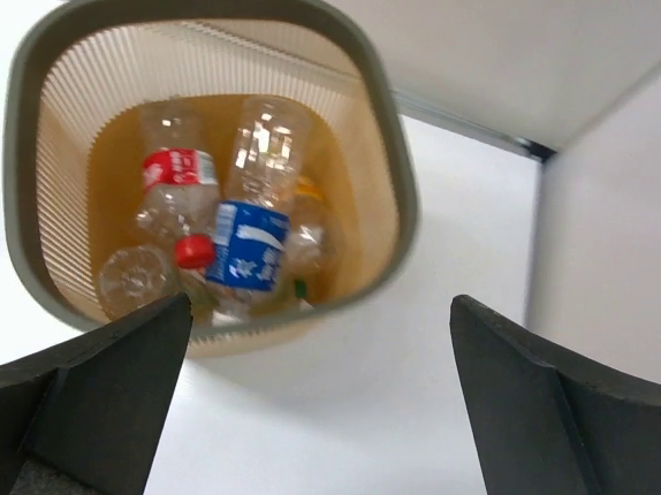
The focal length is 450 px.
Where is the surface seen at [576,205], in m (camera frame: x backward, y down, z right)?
(-0.621, -0.059, 0.342)

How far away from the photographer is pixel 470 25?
573 mm

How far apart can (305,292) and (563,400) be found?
0.404m

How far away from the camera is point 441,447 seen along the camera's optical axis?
53.7 cm

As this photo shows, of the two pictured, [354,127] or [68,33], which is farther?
[354,127]

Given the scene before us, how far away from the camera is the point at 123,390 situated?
0.343 feet

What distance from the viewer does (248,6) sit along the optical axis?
0.339 meters

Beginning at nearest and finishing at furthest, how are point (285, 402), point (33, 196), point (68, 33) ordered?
point (33, 196) < point (68, 33) < point (285, 402)

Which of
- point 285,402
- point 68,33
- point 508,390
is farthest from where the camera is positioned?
point 285,402

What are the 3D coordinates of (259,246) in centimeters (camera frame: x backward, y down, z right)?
(-36.3, 0.0, -5.7)

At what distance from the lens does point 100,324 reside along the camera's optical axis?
0.812ft

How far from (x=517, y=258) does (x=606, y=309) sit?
0.556 ft

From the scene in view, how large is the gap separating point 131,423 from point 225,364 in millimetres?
437

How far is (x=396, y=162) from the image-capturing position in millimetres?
313

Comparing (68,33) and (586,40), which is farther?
(586,40)

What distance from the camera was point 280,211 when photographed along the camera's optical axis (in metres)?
0.385

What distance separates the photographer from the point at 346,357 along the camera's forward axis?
21.87 inches

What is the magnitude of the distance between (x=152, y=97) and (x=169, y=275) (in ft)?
0.520

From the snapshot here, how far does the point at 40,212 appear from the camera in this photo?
278 mm

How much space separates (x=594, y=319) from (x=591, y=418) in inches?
20.03

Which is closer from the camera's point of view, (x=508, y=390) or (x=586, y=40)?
(x=508, y=390)

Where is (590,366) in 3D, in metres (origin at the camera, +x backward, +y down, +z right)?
(-0.086, 0.023, 0.050)

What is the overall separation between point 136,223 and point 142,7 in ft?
0.547
